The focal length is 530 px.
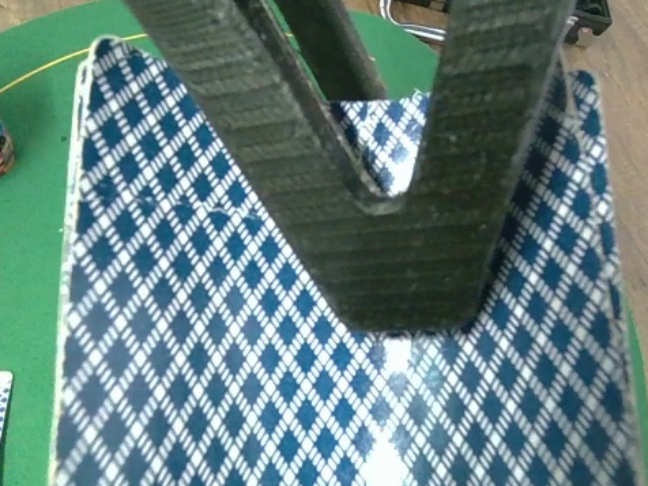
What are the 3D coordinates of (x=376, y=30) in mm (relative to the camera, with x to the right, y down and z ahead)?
(40, -163, 399)

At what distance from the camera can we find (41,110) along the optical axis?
1.061ft

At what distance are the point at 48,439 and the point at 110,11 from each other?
27.1 cm

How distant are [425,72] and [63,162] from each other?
25.7 centimetres

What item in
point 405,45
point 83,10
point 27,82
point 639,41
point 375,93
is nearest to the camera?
point 375,93

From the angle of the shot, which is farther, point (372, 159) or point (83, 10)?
point (83, 10)

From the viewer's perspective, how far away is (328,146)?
0.175 feet

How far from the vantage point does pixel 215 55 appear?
0.05 metres

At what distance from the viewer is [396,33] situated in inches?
15.81

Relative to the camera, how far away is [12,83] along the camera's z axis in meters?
0.33

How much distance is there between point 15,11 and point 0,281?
7.40 inches

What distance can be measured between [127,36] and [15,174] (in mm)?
121

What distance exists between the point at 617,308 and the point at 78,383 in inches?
1.93

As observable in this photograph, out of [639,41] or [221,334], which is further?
[639,41]

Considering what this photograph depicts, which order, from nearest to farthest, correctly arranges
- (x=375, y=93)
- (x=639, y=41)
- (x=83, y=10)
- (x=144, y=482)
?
(x=144, y=482), (x=375, y=93), (x=83, y=10), (x=639, y=41)

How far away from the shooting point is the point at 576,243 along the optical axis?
0.05m

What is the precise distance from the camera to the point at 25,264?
28.7 cm

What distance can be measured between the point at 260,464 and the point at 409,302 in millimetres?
22

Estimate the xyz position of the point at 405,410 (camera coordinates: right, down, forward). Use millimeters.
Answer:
(8, 17, 55)

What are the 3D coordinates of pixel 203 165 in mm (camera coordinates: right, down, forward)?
(-14, -9, 61)

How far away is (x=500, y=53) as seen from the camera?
1.78 inches

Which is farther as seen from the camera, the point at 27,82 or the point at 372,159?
the point at 27,82

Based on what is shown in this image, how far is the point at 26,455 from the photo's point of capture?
0.26m
